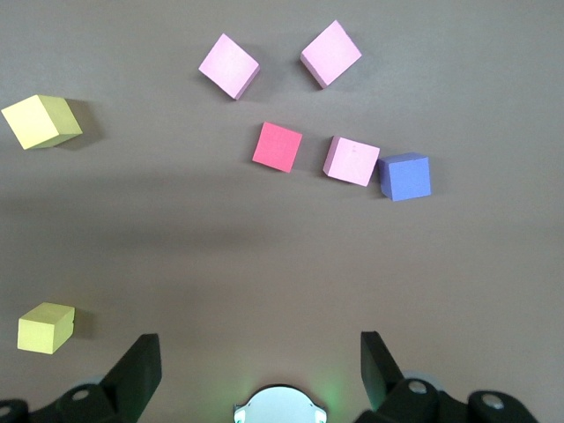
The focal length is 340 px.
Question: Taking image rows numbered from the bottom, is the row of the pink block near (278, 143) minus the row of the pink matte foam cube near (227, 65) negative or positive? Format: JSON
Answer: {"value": "negative"}

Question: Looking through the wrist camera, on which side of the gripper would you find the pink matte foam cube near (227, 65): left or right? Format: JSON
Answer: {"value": "left"}

